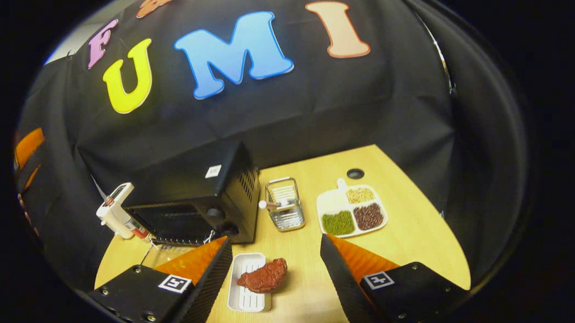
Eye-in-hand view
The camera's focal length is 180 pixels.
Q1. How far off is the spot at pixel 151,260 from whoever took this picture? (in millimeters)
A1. 317 millimeters

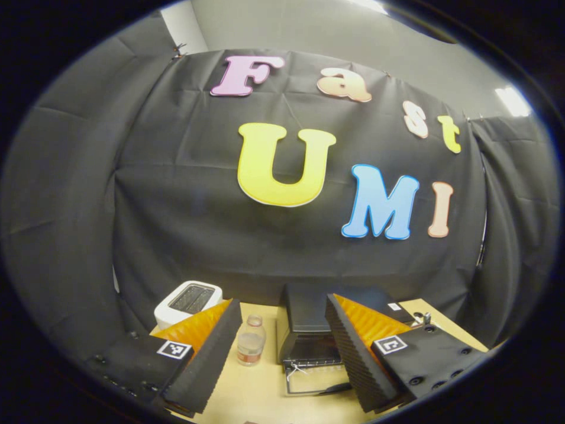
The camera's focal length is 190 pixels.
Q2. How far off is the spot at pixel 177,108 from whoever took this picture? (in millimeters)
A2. 590 millimeters

